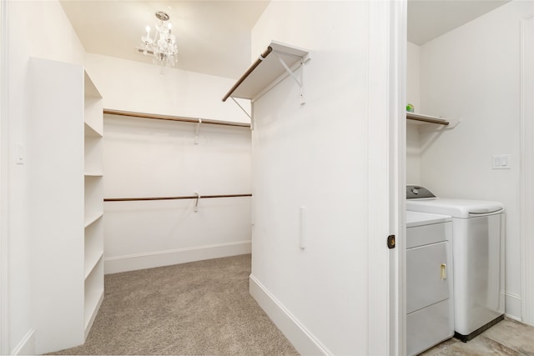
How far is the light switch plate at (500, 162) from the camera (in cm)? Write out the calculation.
Endpoints: (491, 162), (510, 162)
Real size: about 15.5 cm
Size in the image = 510 - 491 = 19 px
Focal length: about 230 px
Depth = focal length * real size / size in the image = 230 * 15.5 / 19 = 187.6 cm
